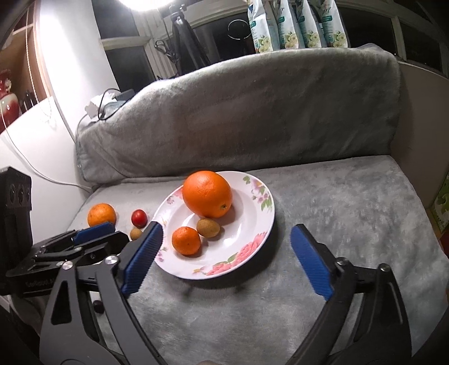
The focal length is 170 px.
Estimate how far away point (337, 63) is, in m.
0.173
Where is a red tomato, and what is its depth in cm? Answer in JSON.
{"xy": [139, 219], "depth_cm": 27.7}
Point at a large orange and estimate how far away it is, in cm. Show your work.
Pixel: (206, 191)
Edge pixels: (182, 188), (232, 199)
Apparent span = √((232 - 182)² + (199 - 188)²) = 51 px
True span ≈ 7.1 cm
Distance = focal length · true span / apparent span = 170 · 7.1 / 51 = 23.7 cm
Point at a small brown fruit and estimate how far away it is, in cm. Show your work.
Pixel: (208, 227)
Edge pixels: (197, 222), (218, 233)
Apparent span = √((218 - 197)² + (233 - 222)²) = 24 px
True span ≈ 3.0 cm
Distance = focal length · true span / apparent span = 170 · 3.0 / 24 = 21.2 cm
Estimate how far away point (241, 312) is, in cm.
13.5
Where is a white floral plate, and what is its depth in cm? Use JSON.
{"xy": [247, 225], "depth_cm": 21.7}
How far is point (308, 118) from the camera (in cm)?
24.2
